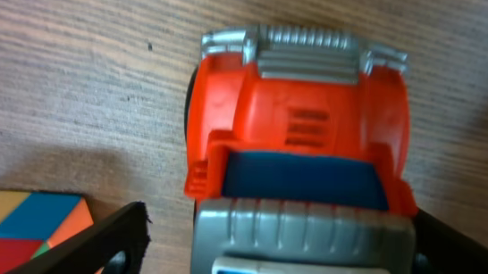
[request] How far forward must the end effector still travel before its fingertips come level with the small multicoloured cube?
[A] 0.036 m
[B] 0.018 m
[reply] [B] 0.018 m
[request] Lining up with the small multicoloured cube — what's the left/right and up/down move for the gripper?
[A] right: 0.100 m, up: 0.022 m
[B] right: 0.100 m, down: 0.022 m
[C] left: 0.100 m, up: 0.022 m
[D] left: 0.100 m, down: 0.022 m
[reply] [D] left: 0.100 m, down: 0.022 m
